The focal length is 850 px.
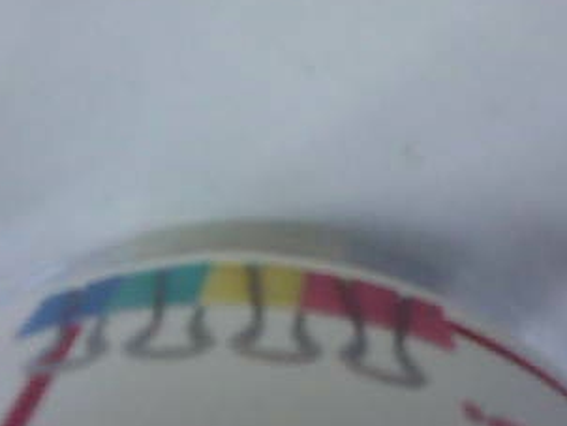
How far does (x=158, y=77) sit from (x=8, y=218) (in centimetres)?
2.3

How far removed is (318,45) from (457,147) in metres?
0.02

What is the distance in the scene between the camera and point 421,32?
0.279ft

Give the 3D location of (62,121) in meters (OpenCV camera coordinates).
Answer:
(-0.023, -0.010, 0.090)

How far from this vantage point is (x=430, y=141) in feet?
0.29

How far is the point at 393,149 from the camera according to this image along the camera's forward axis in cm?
9.0

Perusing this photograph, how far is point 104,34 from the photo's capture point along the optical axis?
87 millimetres

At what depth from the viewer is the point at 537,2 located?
0.08m

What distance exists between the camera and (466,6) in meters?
0.08

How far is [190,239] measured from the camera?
94mm

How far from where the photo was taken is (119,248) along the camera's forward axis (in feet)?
0.31

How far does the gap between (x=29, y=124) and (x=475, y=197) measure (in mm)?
48

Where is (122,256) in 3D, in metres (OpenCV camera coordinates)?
(-0.018, 0.005, 0.094)

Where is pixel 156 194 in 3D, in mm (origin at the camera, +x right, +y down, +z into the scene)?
(-14, -2, 93)

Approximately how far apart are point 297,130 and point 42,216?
3.0cm

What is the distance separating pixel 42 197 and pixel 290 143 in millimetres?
28

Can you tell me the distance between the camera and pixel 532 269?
94mm
